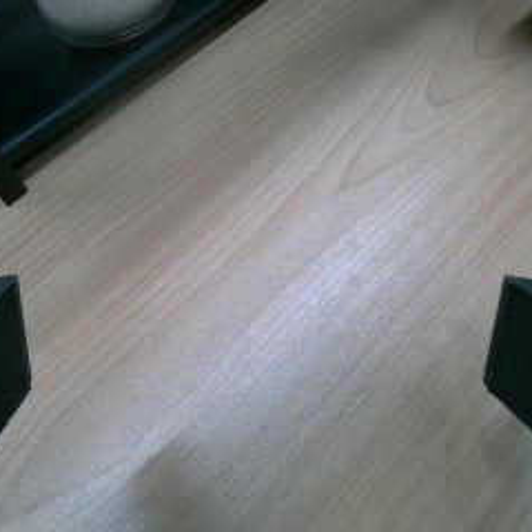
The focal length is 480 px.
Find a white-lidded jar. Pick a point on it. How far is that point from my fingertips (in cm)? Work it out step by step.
Where the fingertips would meet: pixel (247, 298), depth ≈ 11.4 cm
White-lidded jar: pixel (96, 27), depth ≈ 20.4 cm
Ahead = object depth - fingertip depth = 20.4 - 11.4 = 9.0 cm
Right of the fingertips ≈ -5.6 cm
Down from the fingertips ≈ -10.9 cm
Total distance = √(ahead² + right² + down²) = √(9.0² + (-5.6)² + (-10.9)²) = 15.2 cm
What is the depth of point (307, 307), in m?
0.13
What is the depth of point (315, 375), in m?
0.12
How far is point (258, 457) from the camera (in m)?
0.11
